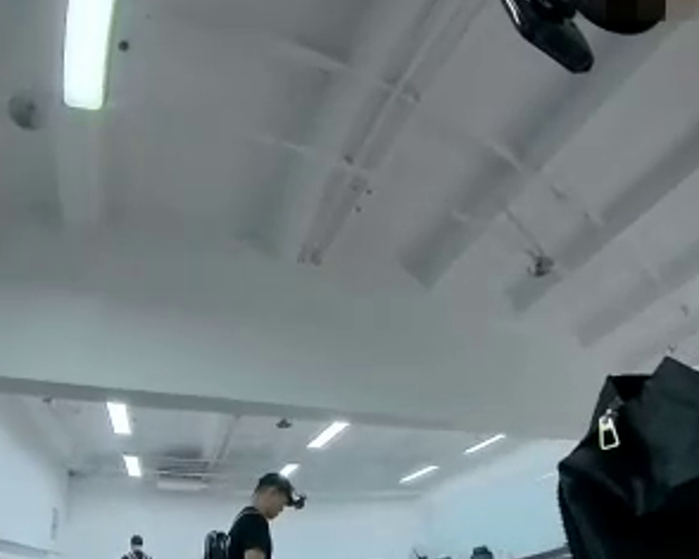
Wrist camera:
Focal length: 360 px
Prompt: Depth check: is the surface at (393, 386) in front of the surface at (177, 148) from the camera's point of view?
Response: Nope

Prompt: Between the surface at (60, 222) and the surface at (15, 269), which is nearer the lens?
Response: The surface at (15, 269) is nearer.

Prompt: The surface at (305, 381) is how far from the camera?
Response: Maybe 225 centimetres.

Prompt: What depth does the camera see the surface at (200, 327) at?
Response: The surface at (200, 327) sits about 216 centimetres away.

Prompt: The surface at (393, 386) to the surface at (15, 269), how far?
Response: Somewhere around 269 centimetres.

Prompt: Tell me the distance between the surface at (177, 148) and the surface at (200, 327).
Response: About 113 centimetres apart.

